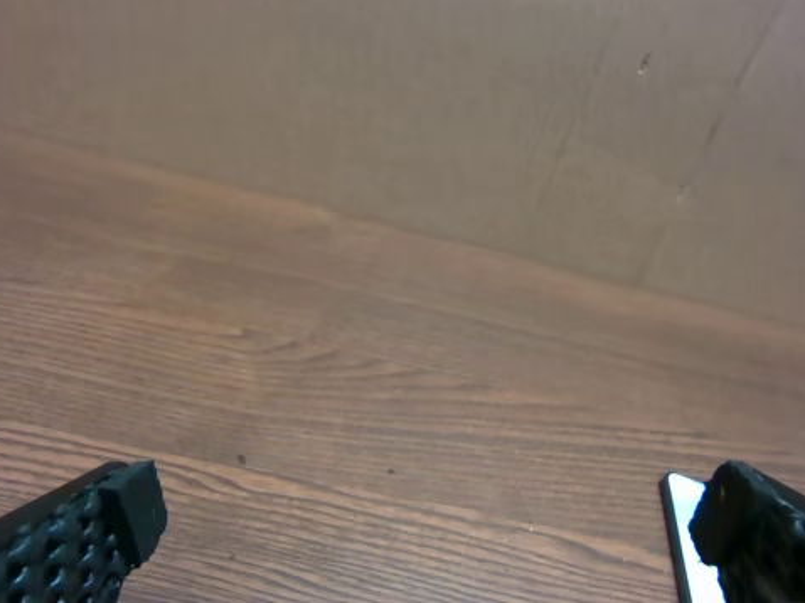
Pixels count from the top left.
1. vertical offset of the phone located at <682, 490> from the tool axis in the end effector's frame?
Down by 19.2 centimetres.
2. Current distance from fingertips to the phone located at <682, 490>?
32.3 centimetres.
